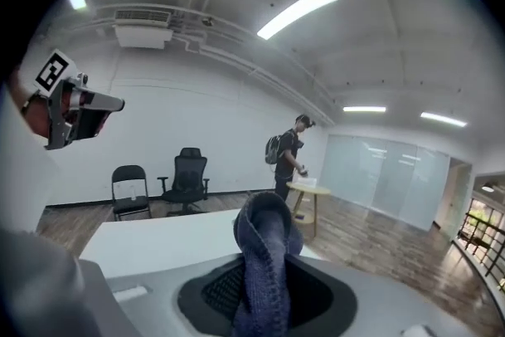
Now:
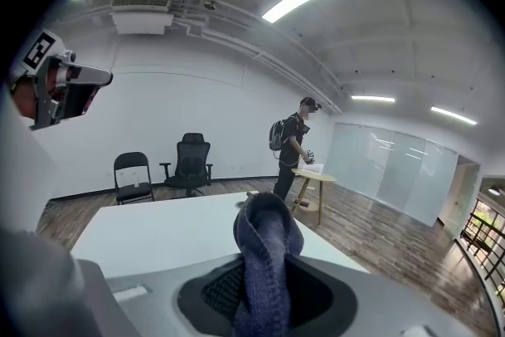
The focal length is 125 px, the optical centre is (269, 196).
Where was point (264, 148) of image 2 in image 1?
[261, 162]
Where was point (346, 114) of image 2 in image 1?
[338, 125]
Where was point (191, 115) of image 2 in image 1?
[189, 130]
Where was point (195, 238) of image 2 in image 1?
[194, 255]
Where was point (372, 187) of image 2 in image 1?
[367, 196]
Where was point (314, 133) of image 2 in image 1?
[308, 145]
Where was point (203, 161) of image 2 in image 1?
[200, 175]
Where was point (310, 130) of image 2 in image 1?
[304, 145]
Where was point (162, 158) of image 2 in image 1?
[159, 172]
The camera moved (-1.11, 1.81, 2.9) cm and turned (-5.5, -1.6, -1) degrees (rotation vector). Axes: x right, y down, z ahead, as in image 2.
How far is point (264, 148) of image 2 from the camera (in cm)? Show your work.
In image 1: (261, 162)
Lens distortion: small
With the camera's turn undone = (261, 162) rotated by (5.5, 1.6, 1) degrees = (265, 149)
Disparity in x = 265 − 264 = 1 px, too small to triangulate
Depth by eye ≈ 288.1 cm
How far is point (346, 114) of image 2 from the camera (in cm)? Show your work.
In image 1: (338, 125)
Lens distortion: too large to triangulate
Depth by eye ≈ 331.6 cm
